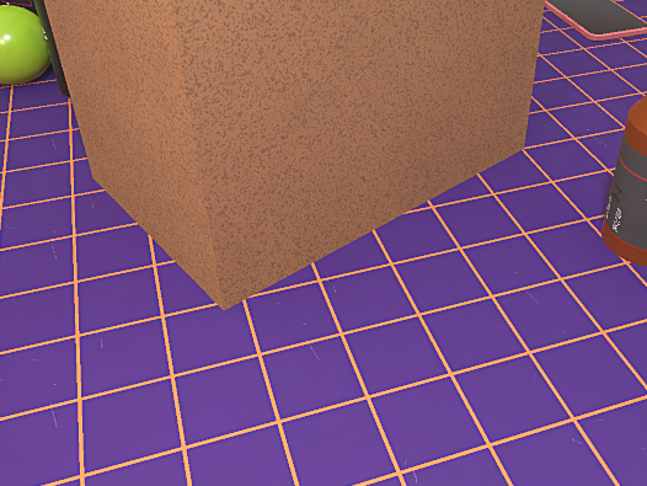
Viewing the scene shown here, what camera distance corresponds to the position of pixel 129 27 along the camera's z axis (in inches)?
16.60

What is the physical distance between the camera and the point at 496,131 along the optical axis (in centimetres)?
59.3

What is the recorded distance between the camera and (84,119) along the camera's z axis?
0.573m

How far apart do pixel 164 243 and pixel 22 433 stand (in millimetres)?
160

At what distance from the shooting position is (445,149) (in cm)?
56.3

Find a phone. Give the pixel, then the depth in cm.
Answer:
(591,11), 83.4 cm

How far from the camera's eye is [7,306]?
0.511m

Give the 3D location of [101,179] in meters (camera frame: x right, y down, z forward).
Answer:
(-0.174, -0.051, 0.604)

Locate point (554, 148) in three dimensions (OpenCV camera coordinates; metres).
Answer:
(0.199, -0.082, 0.631)

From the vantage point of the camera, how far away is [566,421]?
0.417 metres

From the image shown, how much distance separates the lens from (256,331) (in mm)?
483

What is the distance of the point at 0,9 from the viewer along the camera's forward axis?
719 millimetres

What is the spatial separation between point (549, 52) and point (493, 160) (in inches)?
9.19
